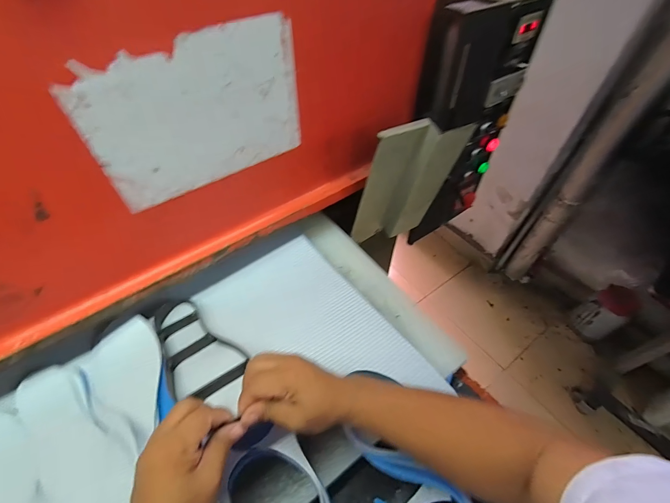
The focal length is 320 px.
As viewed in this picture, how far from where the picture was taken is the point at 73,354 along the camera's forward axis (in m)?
0.44

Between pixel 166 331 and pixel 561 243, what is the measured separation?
181.6 centimetres

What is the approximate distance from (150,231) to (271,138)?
0.22 m

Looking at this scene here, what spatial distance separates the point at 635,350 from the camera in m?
1.45

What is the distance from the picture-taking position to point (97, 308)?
417 millimetres

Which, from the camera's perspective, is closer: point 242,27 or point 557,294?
point 242,27

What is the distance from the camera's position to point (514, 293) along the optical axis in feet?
6.06

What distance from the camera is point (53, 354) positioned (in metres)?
0.42

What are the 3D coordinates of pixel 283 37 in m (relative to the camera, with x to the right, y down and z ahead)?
(-0.061, -0.252, 0.377)

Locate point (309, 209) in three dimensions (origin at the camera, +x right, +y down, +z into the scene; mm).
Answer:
(-45, -74, 571)

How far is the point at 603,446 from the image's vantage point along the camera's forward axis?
130.2cm

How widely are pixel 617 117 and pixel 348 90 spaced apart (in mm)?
1133

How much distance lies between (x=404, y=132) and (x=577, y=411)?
158.6cm

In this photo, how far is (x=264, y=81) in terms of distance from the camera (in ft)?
1.30

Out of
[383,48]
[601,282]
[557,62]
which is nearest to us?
[383,48]

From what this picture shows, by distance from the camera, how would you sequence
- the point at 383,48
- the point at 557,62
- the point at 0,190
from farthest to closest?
the point at 557,62, the point at 383,48, the point at 0,190

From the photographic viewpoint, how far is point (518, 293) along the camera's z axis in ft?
6.03

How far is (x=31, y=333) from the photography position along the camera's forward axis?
400 mm

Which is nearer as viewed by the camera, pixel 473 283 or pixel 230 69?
pixel 230 69

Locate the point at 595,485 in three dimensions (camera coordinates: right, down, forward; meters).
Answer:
(0.189, 0.170, 0.232)

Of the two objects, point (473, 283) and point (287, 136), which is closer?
point (287, 136)

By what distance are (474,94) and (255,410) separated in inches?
24.44
